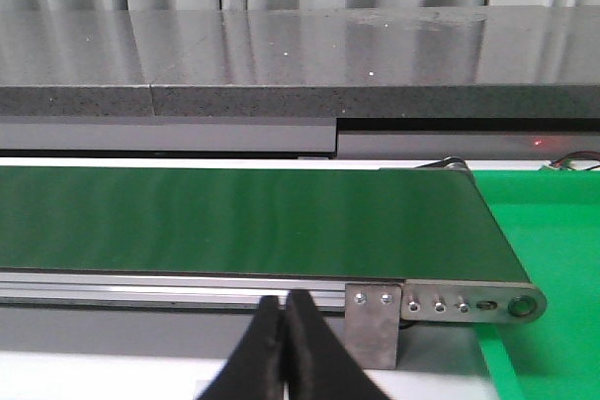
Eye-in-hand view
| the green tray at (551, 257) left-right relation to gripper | right |
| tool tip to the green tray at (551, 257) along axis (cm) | 26 |
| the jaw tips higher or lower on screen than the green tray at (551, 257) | lower |
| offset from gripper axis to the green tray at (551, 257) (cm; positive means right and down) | 22, 12 |
